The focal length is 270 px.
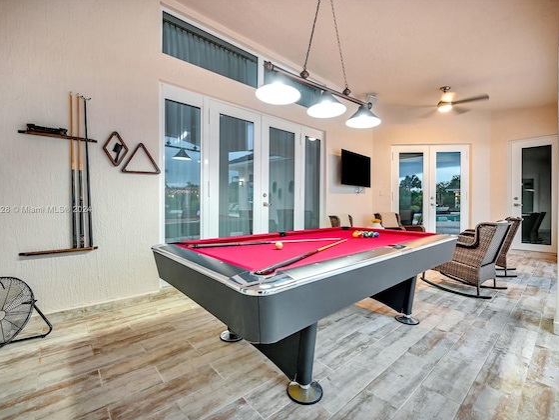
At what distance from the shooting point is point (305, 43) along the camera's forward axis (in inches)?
141

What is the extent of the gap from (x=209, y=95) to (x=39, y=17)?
1.52m

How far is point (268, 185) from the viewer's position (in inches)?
157

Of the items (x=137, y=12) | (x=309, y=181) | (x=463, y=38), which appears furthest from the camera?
(x=309, y=181)

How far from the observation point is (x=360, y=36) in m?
3.35

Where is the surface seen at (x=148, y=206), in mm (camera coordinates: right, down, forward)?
(-1335, -36, 2792)

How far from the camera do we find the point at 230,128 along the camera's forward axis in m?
3.54

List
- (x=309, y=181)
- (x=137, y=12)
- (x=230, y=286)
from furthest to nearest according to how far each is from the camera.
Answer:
(x=309, y=181)
(x=137, y=12)
(x=230, y=286)

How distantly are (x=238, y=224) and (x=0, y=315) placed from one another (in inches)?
90.1

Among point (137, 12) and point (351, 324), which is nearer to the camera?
point (351, 324)

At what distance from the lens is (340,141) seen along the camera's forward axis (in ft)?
16.7

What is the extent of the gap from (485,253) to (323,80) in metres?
3.59

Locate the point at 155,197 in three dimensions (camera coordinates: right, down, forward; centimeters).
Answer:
(-128, -13, 284)

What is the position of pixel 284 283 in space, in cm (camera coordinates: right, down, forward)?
(2, 26, 98)

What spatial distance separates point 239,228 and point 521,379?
2.97m

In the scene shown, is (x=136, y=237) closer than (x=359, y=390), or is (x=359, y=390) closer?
(x=359, y=390)

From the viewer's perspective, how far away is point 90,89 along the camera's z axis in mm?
2457

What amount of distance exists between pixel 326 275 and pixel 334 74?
4.24 m

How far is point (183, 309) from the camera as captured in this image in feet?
8.37

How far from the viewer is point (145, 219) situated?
109 inches

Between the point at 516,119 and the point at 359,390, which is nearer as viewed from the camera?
the point at 359,390

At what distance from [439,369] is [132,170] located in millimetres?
2941

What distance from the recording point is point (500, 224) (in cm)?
276
